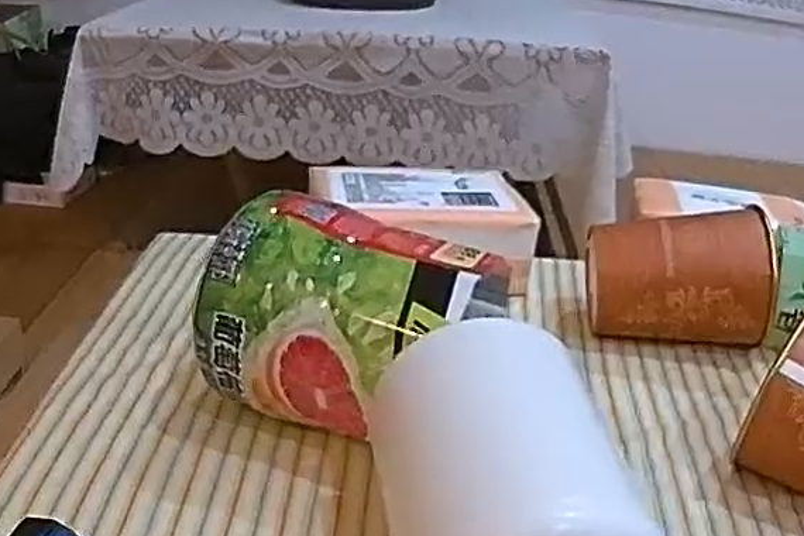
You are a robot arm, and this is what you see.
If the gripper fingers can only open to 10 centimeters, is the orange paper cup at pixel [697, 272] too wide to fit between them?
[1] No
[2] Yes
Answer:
[1] No
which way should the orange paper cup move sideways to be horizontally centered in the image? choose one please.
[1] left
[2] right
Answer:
[1] left
